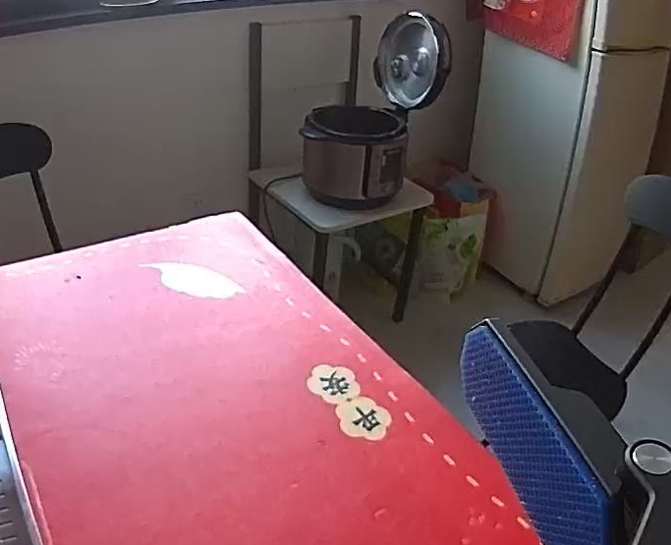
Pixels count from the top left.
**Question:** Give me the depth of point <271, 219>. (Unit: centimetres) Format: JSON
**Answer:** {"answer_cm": 178.5}

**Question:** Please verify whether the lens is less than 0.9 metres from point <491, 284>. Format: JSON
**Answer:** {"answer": false}

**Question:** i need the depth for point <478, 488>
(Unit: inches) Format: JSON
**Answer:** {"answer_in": 20.6}

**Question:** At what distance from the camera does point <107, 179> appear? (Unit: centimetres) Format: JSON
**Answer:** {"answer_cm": 150.5}

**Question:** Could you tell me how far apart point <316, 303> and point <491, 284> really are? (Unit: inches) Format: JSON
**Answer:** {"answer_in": 58.7}

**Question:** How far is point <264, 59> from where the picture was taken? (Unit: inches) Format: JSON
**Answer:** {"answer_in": 63.2}

